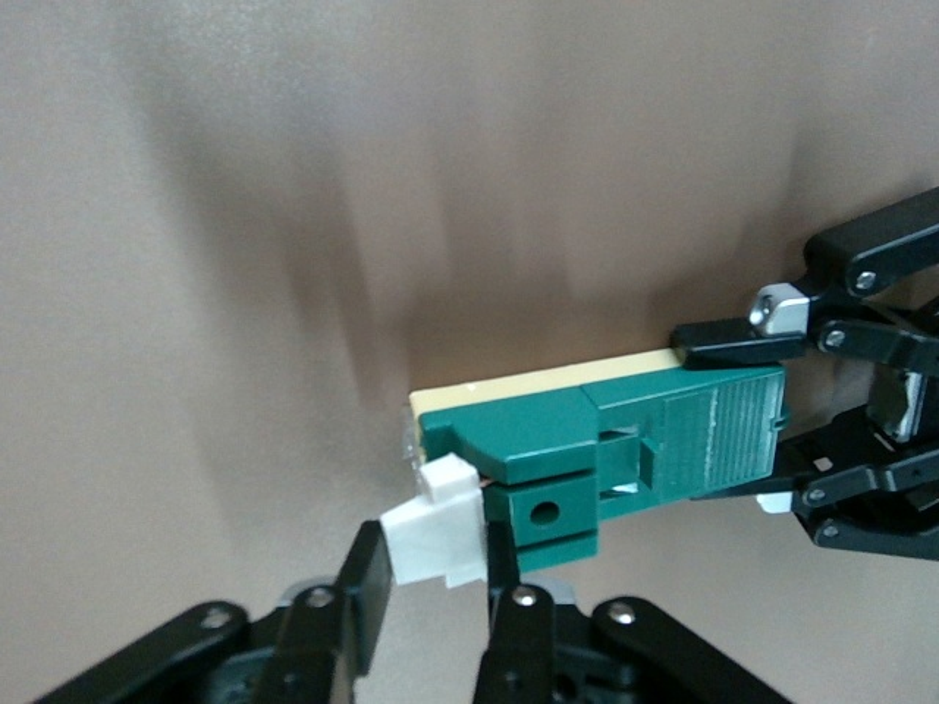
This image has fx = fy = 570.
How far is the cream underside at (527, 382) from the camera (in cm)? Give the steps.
Real size ≈ 9.0 cm
Edge pixels: (412, 406), (673, 353)
Size in the image = sqrt((673 - 412)^2 + (406 - 353)^2) = 266 px
Depth = focal length * real size / size in the image = 570 * 9.0 / 266 = 19.3 cm
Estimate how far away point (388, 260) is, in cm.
17.0
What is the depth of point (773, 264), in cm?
19.9
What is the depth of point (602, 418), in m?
0.17
